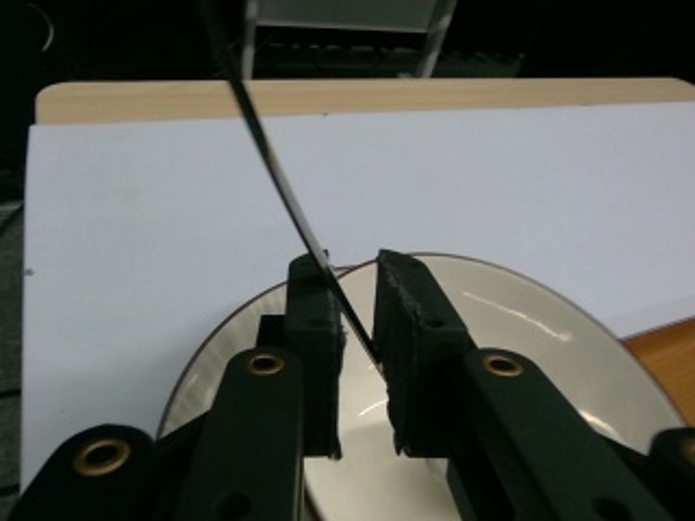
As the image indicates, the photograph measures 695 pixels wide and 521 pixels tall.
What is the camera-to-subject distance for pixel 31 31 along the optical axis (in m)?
1.04

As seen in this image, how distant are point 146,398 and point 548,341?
15.2cm

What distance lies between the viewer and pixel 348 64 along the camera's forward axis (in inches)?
78.53

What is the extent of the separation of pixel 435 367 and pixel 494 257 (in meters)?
0.23

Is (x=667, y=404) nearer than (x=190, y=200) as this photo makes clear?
Yes

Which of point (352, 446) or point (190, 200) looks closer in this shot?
point (352, 446)

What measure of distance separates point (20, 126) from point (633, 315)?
1.31m

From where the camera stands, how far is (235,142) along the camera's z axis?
0.31 meters

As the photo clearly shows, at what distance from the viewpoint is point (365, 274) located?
15.4 centimetres

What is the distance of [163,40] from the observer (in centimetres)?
131.2

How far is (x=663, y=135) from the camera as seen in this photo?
1.608 ft

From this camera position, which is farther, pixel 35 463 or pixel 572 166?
pixel 572 166

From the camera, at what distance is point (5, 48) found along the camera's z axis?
991 millimetres

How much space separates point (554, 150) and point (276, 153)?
0.24 m

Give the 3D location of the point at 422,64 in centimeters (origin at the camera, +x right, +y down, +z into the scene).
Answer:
(28.0, -74.6, 180.8)

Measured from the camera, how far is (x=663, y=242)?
0.35 metres

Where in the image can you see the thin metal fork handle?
(276, 174)

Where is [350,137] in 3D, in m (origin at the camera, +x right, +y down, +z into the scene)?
(0.002, -0.091, 0.350)
